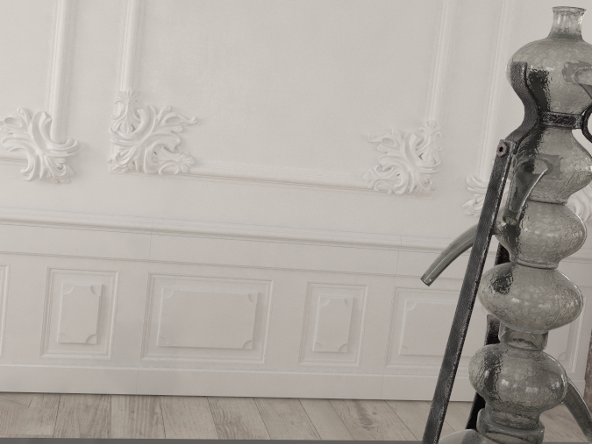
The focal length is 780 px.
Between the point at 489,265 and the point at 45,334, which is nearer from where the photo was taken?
the point at 45,334

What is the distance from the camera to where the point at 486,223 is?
78 centimetres

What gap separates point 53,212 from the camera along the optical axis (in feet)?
10.9

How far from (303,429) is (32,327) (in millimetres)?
1248

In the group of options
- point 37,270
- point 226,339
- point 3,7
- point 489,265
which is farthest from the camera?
point 489,265

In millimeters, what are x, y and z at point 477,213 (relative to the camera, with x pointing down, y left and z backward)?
(-44, -876, -3766)

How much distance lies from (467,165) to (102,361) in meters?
1.92

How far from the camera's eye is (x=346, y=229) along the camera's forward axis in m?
3.65

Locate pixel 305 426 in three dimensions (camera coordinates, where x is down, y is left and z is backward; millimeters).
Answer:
(886, -41, -3443)

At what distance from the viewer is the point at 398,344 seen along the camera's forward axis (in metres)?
3.82

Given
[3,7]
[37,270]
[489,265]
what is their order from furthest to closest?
1. [489,265]
2. [37,270]
3. [3,7]

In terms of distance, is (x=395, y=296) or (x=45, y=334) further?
(x=395, y=296)

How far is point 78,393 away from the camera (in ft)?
11.5

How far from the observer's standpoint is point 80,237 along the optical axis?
11.0 ft

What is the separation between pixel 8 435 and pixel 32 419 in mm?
161

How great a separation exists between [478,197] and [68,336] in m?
1.99

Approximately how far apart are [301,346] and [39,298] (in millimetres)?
1209

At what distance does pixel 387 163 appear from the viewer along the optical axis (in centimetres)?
361

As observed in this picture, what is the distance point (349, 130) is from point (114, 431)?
5.40 feet

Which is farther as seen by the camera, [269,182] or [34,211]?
[269,182]

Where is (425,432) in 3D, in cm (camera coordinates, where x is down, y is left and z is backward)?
(21, -13, -81)

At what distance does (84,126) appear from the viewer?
329 centimetres

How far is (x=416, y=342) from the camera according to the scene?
150 inches
